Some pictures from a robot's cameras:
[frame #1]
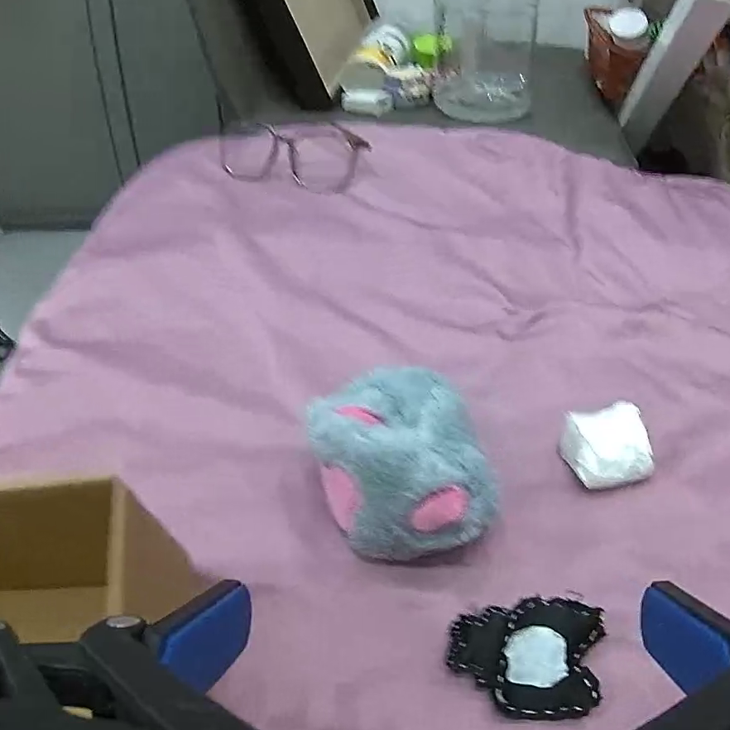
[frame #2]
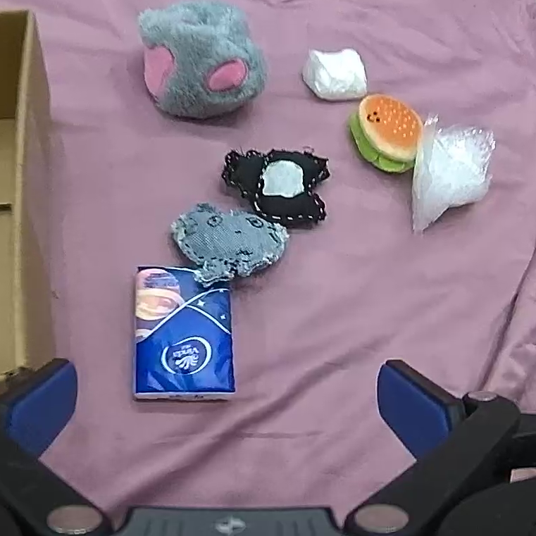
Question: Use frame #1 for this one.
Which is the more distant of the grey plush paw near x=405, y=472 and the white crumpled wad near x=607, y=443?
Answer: The white crumpled wad

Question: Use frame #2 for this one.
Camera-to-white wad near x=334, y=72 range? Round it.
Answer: Approx. 37 cm

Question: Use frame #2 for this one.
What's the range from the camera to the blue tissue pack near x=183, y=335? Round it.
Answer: Approx. 27 cm

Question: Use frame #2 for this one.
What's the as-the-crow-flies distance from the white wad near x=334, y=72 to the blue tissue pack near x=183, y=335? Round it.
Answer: Approx. 23 cm

